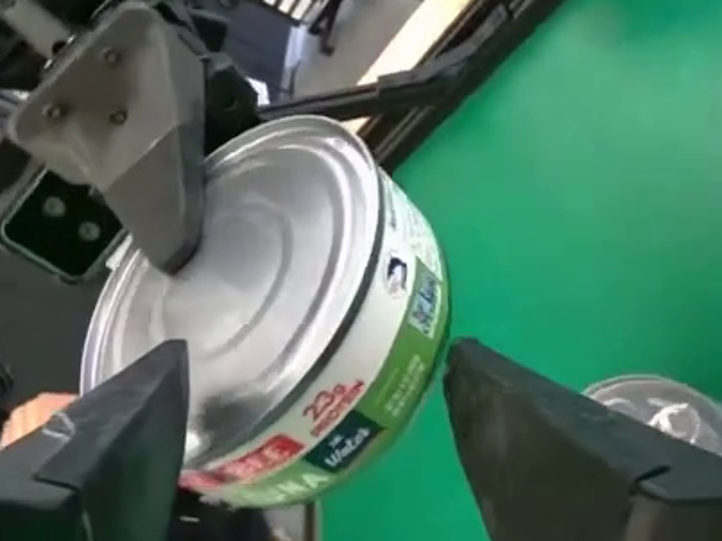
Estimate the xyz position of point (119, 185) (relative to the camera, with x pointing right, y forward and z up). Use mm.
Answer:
(-66, 151, 23)

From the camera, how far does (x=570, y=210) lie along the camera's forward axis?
1.170ft

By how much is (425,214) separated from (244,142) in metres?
0.35

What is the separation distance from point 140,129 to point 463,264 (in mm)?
298

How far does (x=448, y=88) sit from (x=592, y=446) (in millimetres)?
445

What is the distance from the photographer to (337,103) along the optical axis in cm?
49.2

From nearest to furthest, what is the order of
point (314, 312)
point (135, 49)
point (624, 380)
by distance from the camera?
point (314, 312), point (135, 49), point (624, 380)

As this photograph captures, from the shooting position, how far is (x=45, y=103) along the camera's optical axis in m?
0.16

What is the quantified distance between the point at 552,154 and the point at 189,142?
0.29m

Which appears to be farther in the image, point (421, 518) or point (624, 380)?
point (421, 518)

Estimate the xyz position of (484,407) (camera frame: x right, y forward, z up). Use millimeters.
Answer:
(18, 92, -21)

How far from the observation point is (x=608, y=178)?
343 millimetres

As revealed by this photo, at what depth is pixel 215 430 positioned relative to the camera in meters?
0.10

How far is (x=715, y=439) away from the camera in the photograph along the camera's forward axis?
22.3cm

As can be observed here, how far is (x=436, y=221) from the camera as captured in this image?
0.47 metres

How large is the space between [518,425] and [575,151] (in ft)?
1.05

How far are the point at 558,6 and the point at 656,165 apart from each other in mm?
172

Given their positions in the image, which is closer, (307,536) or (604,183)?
(604,183)

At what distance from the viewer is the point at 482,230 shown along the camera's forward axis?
41.7cm

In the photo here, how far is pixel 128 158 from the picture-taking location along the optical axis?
15.4cm

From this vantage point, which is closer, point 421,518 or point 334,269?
point 334,269

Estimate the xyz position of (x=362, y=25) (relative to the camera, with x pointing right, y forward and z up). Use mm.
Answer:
(1, 2679, 1113)

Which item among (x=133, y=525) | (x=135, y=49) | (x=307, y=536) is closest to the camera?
(x=133, y=525)
